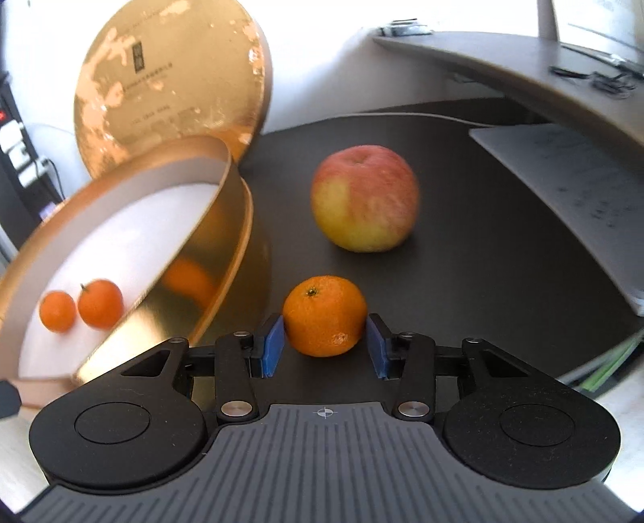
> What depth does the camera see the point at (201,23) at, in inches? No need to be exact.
around 11 inches
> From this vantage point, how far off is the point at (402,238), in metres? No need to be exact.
around 0.22 metres
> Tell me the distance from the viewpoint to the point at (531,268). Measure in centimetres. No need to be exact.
around 18 centimetres
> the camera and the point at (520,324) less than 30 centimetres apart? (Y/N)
Y
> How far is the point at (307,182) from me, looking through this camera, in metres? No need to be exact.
around 0.33 metres
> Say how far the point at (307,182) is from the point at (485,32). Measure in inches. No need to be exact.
around 17 inches
